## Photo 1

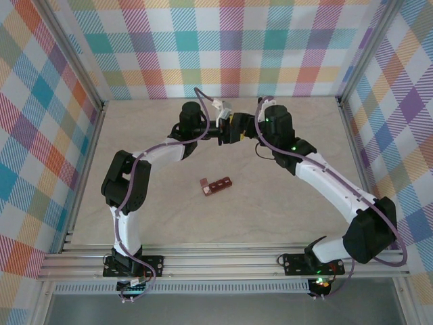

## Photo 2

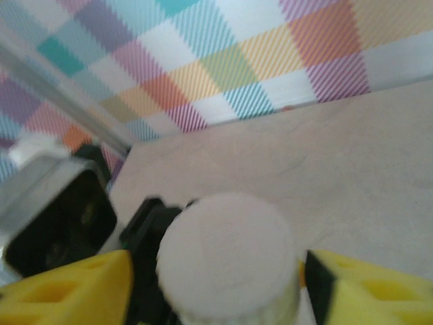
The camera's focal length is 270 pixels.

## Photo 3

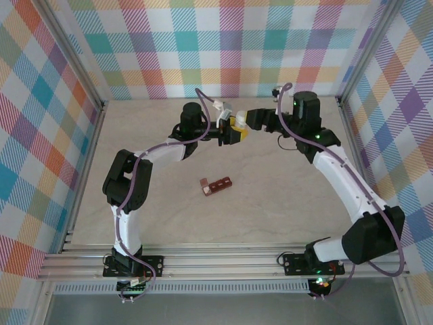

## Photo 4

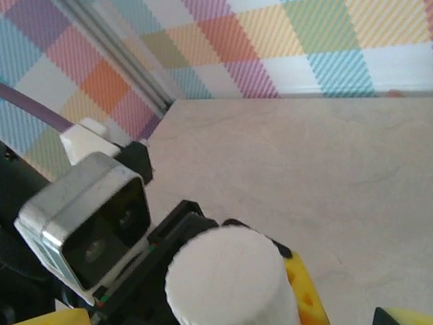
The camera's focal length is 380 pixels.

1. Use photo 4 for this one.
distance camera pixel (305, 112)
Around 610 millimeters.
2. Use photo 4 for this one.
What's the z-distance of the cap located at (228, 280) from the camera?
The cap located at (228, 280) sits about 119 millimeters away.
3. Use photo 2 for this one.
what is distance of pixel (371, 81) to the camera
About 446 millimeters.
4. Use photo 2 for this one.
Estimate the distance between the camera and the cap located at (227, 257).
Looks like 71 millimeters.
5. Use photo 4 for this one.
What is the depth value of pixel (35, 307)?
I'd estimate 224 millimeters.
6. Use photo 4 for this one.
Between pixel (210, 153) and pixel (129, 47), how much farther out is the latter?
Looks like 140 millimeters.
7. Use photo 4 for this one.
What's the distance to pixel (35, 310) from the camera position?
The depth is 224 millimeters.
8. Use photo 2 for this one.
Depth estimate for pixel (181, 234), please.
80 millimeters.
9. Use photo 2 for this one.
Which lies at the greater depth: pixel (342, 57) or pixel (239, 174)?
Pixel (239, 174) is the more distant one.
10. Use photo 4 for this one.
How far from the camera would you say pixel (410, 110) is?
That's 498 millimeters.
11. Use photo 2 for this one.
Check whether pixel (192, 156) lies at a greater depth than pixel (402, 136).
Yep.
